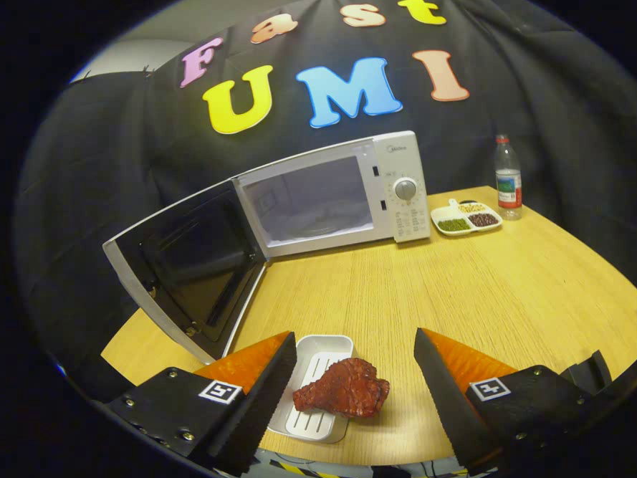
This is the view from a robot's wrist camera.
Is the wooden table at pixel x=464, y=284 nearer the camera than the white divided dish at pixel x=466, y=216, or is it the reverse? wooden table
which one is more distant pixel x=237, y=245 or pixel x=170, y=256 pixel x=237, y=245
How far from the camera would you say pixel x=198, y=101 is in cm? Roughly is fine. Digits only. 75
